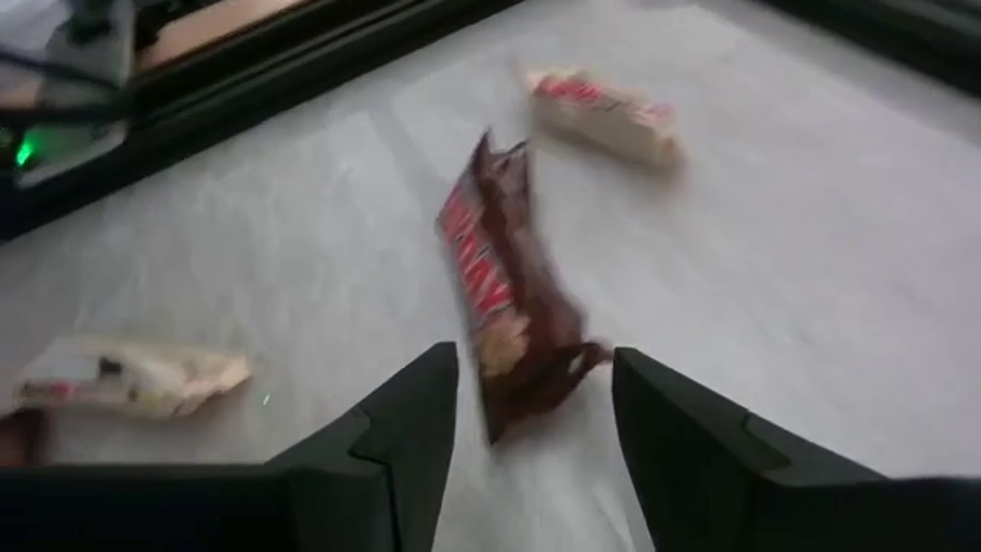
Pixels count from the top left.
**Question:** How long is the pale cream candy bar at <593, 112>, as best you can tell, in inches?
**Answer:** 2.3 in.

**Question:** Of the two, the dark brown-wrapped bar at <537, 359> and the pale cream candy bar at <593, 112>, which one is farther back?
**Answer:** It would be the pale cream candy bar.

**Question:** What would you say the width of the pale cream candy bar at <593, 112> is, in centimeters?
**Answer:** Probably around 1.8 cm.

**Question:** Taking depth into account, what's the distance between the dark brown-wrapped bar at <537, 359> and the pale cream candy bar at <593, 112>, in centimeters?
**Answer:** Somewhere around 9.5 cm.

